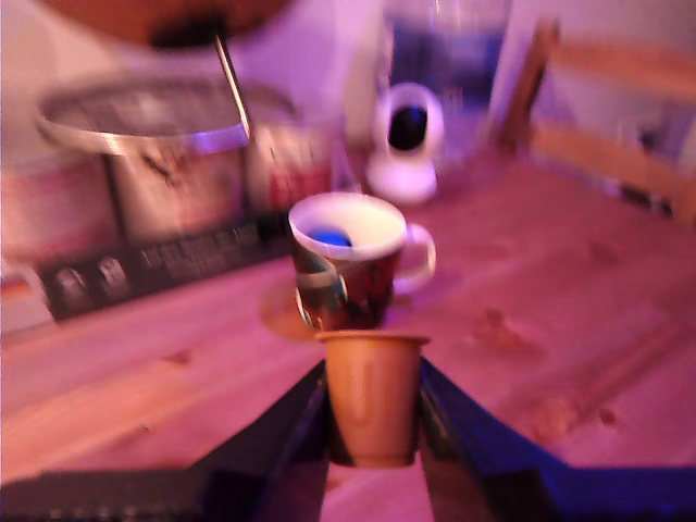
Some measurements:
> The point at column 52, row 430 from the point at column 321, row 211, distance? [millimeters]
212
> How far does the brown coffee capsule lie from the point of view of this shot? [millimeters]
105
